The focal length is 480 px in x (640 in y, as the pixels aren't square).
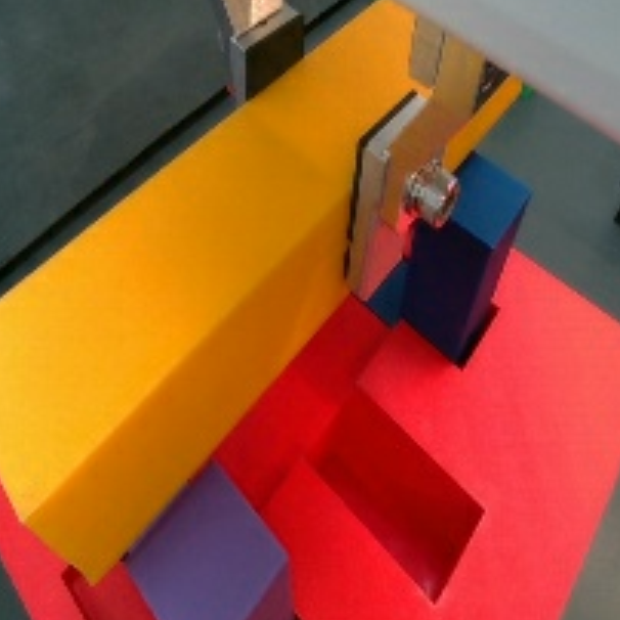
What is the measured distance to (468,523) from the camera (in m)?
0.194

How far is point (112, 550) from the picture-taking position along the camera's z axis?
0.106 metres

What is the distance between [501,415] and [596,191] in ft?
0.685

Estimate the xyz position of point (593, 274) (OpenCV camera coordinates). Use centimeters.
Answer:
(17.6, -1.6, 30.6)

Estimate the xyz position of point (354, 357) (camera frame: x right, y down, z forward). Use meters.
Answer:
(0.020, 0.017, 0.224)

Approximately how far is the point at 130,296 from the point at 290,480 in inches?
4.12

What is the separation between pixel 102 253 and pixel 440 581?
179mm

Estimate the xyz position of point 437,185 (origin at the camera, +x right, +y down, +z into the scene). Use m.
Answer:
(0.028, -0.020, 0.106)

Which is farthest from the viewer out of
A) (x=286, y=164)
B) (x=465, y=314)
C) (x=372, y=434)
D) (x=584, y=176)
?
(x=584, y=176)

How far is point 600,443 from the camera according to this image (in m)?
0.195

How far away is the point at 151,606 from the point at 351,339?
135mm

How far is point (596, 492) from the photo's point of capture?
0.608ft

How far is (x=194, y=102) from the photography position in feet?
1.218

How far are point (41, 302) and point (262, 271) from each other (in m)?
0.047

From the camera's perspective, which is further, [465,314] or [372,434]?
[372,434]

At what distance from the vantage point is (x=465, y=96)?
3.79 inches

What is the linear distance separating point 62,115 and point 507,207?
28.5 centimetres

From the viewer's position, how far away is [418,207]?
0.109 meters

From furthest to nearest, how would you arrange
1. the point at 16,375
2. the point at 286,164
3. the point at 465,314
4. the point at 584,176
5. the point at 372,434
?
the point at 584,176, the point at 372,434, the point at 465,314, the point at 286,164, the point at 16,375

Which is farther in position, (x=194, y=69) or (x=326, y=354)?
(x=194, y=69)

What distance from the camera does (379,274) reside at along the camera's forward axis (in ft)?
0.438

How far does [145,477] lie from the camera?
10.2 cm

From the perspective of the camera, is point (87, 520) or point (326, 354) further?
point (326, 354)
